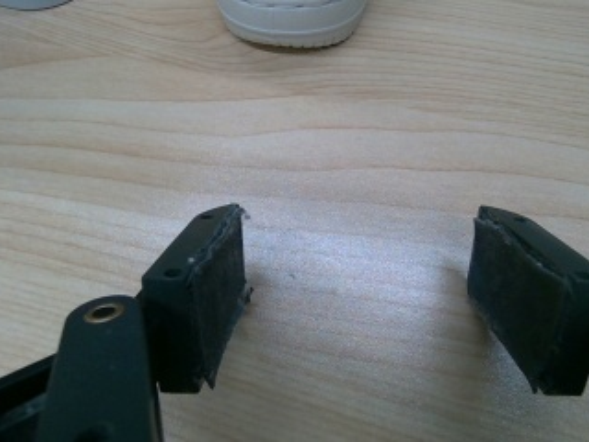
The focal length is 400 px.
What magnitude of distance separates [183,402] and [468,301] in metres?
0.07

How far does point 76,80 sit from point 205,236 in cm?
11.5

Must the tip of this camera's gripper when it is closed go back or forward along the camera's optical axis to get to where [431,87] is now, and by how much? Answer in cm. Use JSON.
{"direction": "forward", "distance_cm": 2.8}

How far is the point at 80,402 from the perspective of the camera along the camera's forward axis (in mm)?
44

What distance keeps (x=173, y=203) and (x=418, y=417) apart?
8.8cm

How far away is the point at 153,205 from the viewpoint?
0.401 ft

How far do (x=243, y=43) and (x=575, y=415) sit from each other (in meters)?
0.16

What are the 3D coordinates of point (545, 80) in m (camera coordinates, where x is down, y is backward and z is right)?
(-0.051, -0.139, 0.092)

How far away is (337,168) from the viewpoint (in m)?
0.12

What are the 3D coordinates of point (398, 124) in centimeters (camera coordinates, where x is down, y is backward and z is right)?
(-3.2, -13.2, 3.5)

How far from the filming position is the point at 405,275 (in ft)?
0.35

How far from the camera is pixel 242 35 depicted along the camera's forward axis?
0.15 m

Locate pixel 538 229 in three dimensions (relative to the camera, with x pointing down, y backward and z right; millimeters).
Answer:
(2, -78, 50)

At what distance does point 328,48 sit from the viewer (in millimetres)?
152

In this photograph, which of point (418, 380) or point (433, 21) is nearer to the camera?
point (418, 380)

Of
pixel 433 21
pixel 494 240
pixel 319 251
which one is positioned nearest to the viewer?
pixel 494 240

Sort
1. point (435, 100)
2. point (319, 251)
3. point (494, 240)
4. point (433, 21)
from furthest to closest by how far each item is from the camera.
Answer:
1. point (433, 21)
2. point (435, 100)
3. point (319, 251)
4. point (494, 240)

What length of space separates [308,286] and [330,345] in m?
0.02

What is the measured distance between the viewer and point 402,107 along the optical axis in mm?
136

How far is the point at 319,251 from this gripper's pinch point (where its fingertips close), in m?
0.01

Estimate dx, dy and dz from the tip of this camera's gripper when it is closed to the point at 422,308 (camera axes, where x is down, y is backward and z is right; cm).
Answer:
(1.6, 0.9, 1.6)

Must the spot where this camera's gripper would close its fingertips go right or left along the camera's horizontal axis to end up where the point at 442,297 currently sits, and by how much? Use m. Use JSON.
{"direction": "right", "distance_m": 0.022}

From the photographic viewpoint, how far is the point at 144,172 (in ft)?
0.42

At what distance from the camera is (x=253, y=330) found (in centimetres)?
10.2

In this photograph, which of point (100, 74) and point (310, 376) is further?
point (100, 74)

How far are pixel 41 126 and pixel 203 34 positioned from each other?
67mm
